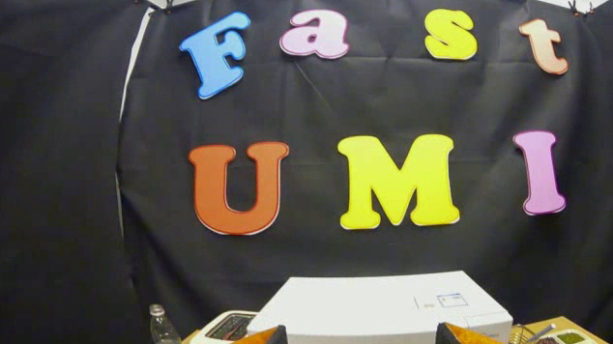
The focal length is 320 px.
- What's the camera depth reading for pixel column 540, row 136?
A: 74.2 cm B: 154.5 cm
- A
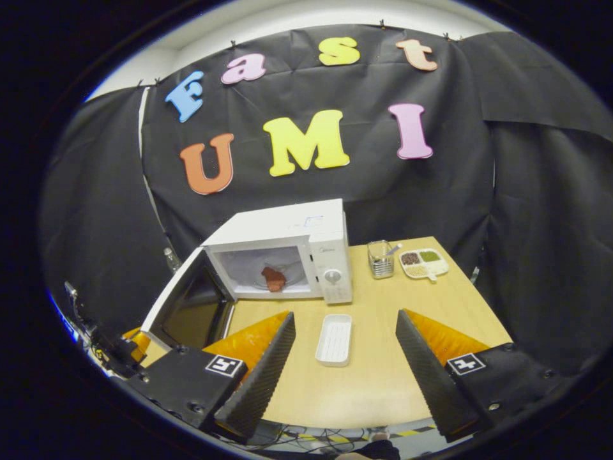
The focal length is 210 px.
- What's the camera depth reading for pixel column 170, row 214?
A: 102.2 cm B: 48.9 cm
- A
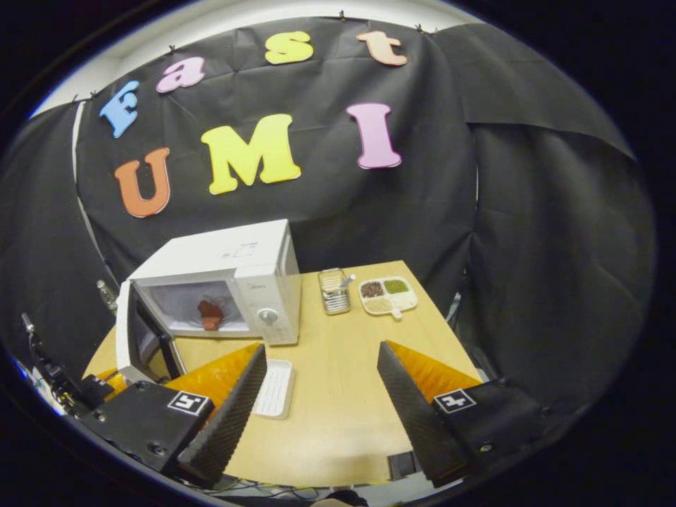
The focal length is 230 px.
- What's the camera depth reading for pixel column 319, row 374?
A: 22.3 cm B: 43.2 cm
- B
